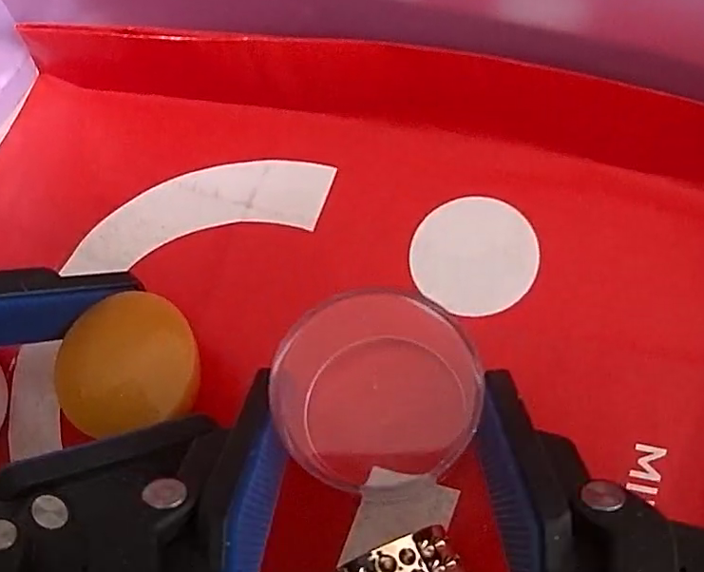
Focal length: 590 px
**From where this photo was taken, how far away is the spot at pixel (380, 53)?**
about 137 mm

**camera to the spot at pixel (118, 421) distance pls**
about 121 mm

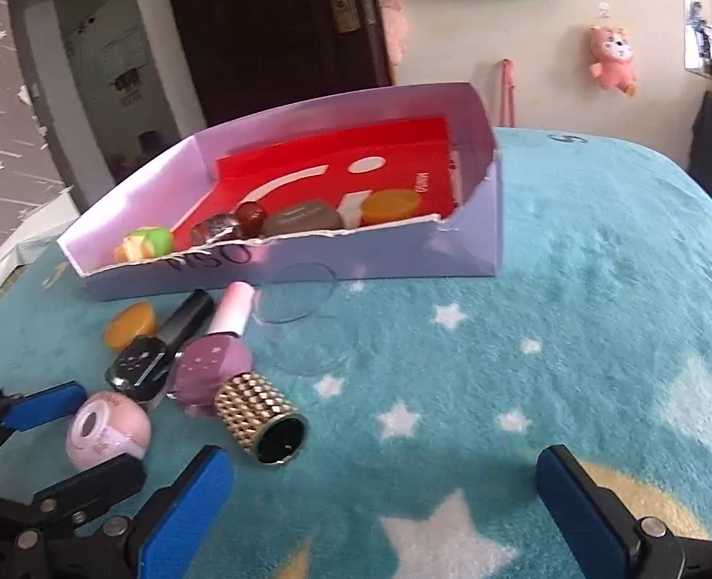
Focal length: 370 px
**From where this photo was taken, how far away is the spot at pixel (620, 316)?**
about 139 mm

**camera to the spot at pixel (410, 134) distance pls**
about 332 mm

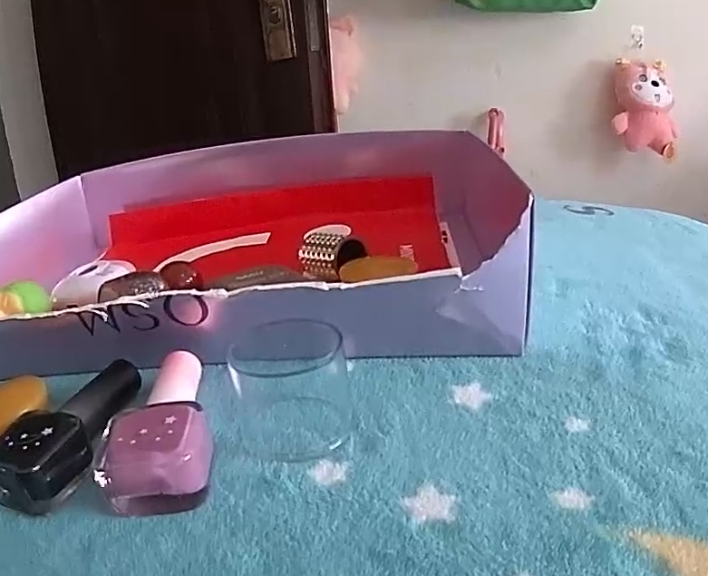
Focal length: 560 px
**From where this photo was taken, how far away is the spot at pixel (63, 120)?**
about 1276 mm

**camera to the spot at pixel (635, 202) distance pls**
about 1274 mm

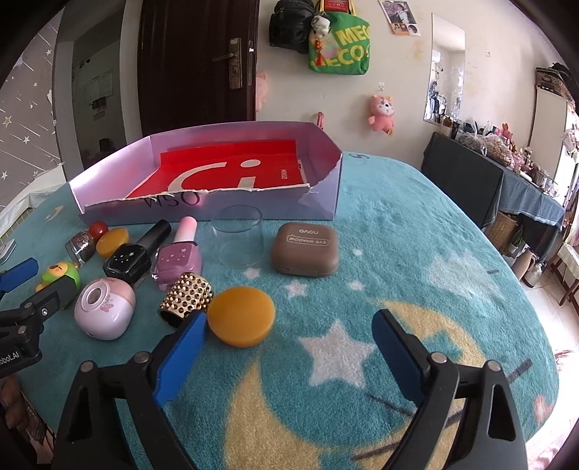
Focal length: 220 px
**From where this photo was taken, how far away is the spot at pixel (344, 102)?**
about 1030 mm

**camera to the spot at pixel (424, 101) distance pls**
about 964 mm

